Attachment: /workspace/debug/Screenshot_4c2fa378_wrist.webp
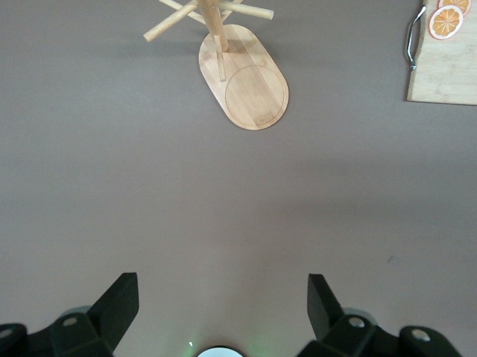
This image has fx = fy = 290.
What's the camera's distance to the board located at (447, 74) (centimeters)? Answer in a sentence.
The z-distance from the camera to the board located at (447, 74) is 56.3 cm.
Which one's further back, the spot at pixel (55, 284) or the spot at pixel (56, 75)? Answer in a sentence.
As for the spot at pixel (55, 284) and the spot at pixel (56, 75), the farther away is the spot at pixel (55, 284).
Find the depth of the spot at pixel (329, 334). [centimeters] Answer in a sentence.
The spot at pixel (329, 334) appears at a camera distance of 10.0 cm.
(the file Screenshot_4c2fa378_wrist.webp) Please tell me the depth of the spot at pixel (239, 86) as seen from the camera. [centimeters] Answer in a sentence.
The z-distance from the camera to the spot at pixel (239, 86) is 58.1 cm.
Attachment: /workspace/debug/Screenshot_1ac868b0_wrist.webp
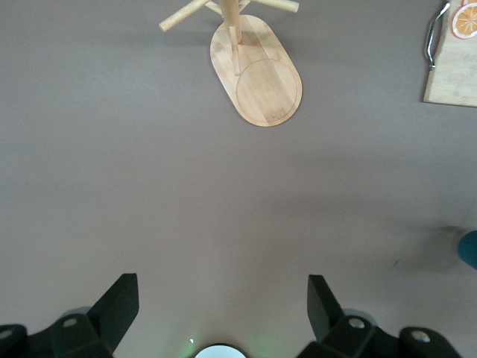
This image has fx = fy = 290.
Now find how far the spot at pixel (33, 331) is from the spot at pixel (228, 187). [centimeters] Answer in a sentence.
Measured in 3D, the distance from the spot at pixel (228, 187) to the spot at pixel (33, 331) is 61.5 cm.
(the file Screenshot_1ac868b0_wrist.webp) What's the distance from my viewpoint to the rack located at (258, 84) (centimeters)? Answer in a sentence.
In camera coordinates, the rack located at (258, 84) has a depth of 56.1 cm.
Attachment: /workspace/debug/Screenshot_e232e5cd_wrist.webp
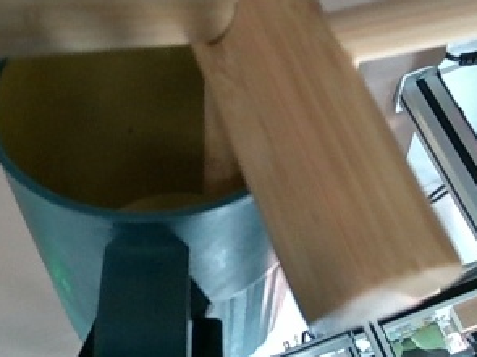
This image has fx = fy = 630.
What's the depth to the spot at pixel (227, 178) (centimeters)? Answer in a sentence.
The spot at pixel (227, 178) is at a depth of 14.2 cm.
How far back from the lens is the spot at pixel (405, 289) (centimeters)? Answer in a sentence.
The image puts the spot at pixel (405, 289) at a depth of 9.3 cm.
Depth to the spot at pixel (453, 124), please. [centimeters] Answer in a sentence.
The spot at pixel (453, 124) has a depth from the camera of 64.9 cm.
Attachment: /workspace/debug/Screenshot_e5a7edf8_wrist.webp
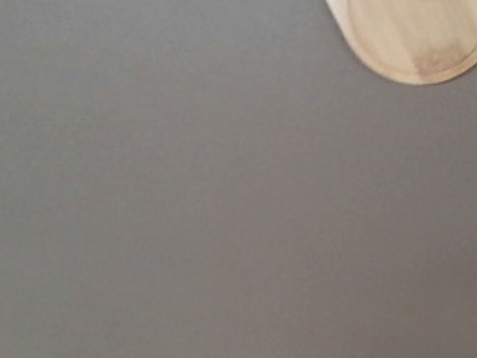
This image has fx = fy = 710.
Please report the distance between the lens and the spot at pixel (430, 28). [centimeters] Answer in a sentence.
Looking through the camera, the spot at pixel (430, 28) is about 56.7 cm away.
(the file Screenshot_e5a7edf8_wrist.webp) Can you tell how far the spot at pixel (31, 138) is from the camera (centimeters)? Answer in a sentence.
In camera coordinates, the spot at pixel (31, 138) has a depth of 67.7 cm.
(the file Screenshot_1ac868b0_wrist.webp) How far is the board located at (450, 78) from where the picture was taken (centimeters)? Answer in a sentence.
From the look of it, the board located at (450, 78) is 54.5 cm from the camera.
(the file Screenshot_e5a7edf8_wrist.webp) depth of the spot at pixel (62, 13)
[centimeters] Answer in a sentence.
The camera is separated from the spot at pixel (62, 13) by 64.9 cm.
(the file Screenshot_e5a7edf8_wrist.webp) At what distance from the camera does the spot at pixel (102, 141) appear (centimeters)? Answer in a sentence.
The image puts the spot at pixel (102, 141) at a depth of 66.2 cm.
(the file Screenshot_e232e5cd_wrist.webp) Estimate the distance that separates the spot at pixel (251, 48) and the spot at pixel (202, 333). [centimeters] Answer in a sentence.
A straight line from the spot at pixel (251, 48) to the spot at pixel (202, 333) would be 7.2 cm long.
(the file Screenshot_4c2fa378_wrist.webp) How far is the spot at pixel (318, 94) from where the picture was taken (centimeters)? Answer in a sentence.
Seen from the camera, the spot at pixel (318, 94) lies at a depth of 59.1 cm.
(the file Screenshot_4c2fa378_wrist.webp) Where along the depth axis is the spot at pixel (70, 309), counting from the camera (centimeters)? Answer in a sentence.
In camera coordinates, the spot at pixel (70, 309) has a depth of 70.1 cm.
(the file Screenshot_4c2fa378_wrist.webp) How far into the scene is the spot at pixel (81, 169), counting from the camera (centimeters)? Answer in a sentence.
From the look of it, the spot at pixel (81, 169) is 63.2 cm from the camera.
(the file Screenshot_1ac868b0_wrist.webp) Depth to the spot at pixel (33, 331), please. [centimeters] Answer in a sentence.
Along the camera's viewing axis, the spot at pixel (33, 331) is 71.2 cm out.
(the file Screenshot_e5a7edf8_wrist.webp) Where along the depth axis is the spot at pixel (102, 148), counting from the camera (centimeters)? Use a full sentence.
The camera's distance to the spot at pixel (102, 148) comes out to 66.3 cm.
